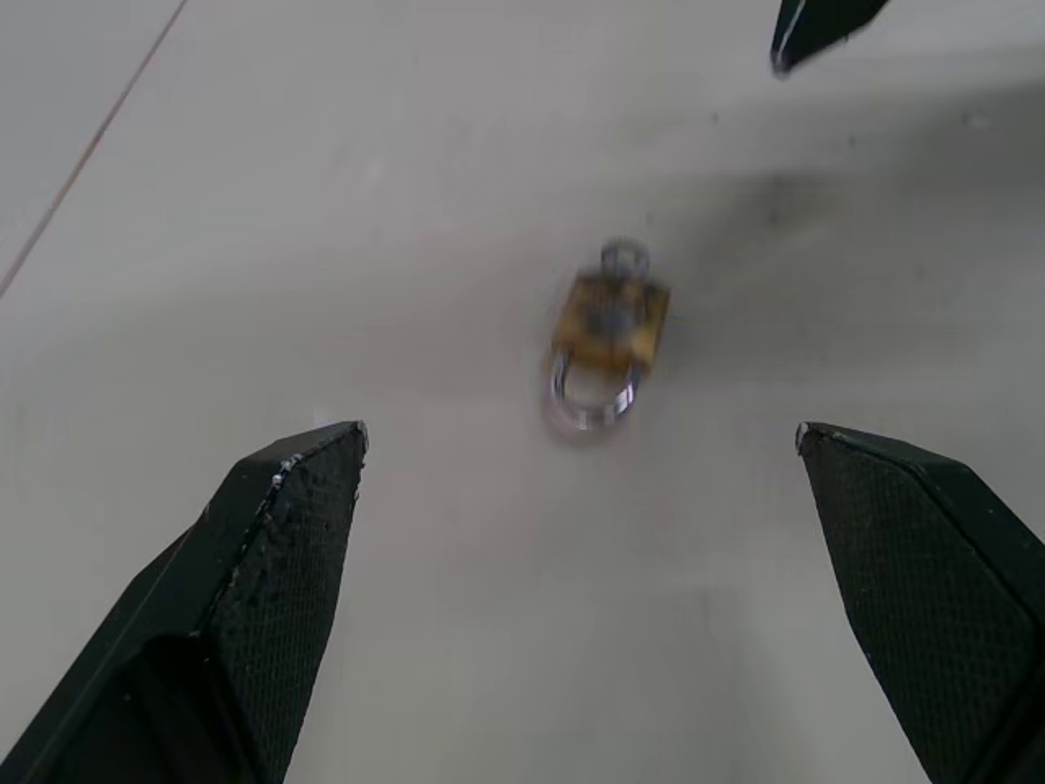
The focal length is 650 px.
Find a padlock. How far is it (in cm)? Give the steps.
Position in the image: (613, 322)
Endpoints: (557, 321), (653, 356)
Size in pixels = sqrt((653 - 557)**2 + (356 - 321)**2) = 102 px
Physical size ~ 2.3 cm
Distance = focal length * physical size / size in pixels = 650 * 2.3 / 102 = 14.7 cm
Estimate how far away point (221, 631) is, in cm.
5.8
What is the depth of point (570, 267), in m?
0.157
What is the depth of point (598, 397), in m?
0.137
